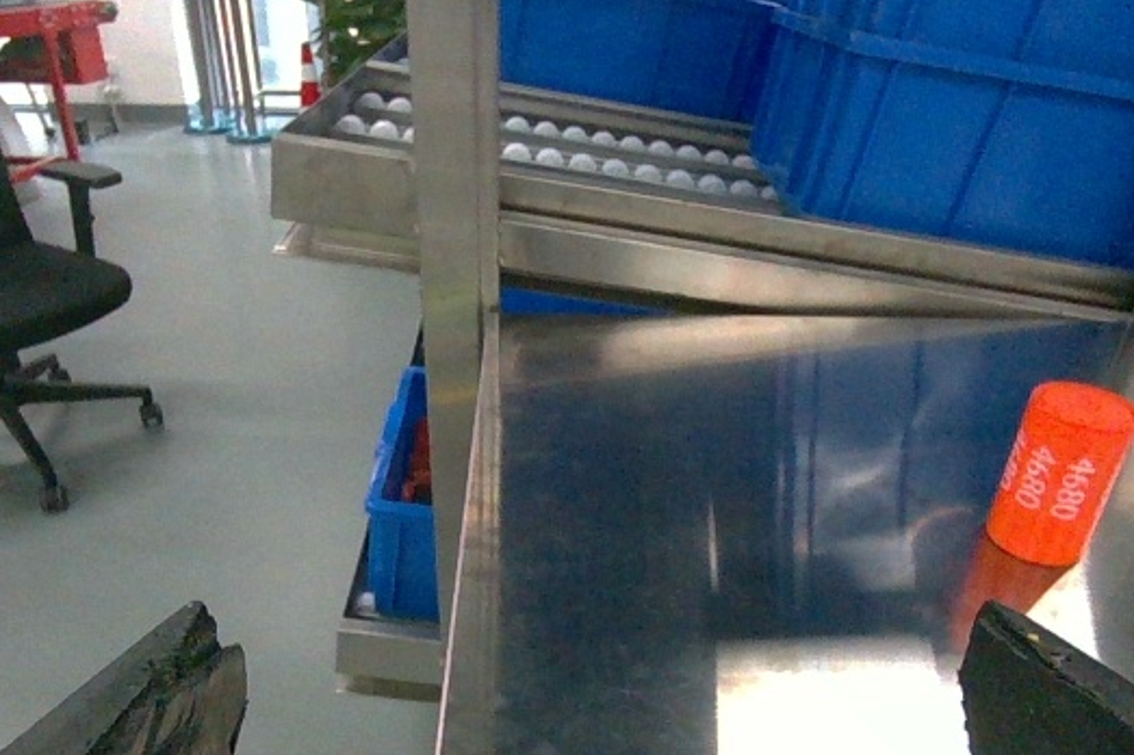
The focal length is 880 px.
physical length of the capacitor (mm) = 96
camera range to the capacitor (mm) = 422
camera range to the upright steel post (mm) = 647
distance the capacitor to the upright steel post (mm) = 466
